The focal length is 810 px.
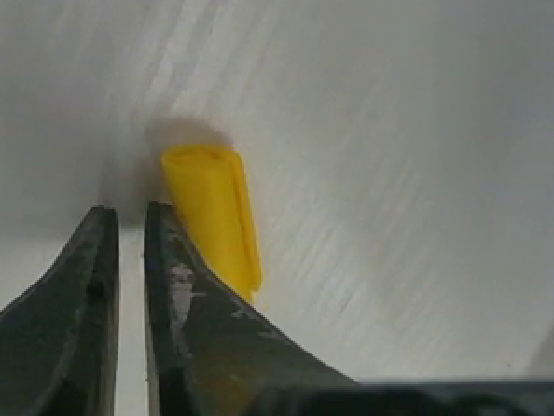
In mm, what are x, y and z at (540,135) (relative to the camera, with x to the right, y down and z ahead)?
(51, -15, 170)

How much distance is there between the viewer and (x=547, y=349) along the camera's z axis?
7.97 inches

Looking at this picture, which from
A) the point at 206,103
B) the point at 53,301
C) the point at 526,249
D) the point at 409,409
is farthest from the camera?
the point at 526,249

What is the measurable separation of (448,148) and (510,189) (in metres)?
0.019

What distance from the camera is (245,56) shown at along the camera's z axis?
141 mm

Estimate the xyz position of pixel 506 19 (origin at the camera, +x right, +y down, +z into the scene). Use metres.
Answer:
(0.042, -0.035, 0.155)

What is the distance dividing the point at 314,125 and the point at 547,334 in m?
0.084

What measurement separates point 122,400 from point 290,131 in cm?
6.8

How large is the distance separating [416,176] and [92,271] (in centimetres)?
7.9

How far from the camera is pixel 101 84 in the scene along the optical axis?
0.135 metres

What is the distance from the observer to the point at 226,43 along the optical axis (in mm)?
139

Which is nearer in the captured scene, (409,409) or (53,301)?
(409,409)

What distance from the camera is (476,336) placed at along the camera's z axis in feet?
0.634

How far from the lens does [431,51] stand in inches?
6.02

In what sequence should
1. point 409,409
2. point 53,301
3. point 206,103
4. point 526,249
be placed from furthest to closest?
point 526,249, point 206,103, point 53,301, point 409,409

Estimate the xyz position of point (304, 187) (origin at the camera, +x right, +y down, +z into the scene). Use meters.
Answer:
(0.005, -0.004, 0.159)

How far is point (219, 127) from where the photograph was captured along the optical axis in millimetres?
147

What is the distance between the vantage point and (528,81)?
0.163 meters

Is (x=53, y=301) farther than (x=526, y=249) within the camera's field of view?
No

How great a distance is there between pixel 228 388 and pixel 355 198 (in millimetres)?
94

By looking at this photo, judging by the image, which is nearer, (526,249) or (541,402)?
(541,402)

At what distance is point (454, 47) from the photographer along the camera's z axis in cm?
15.4
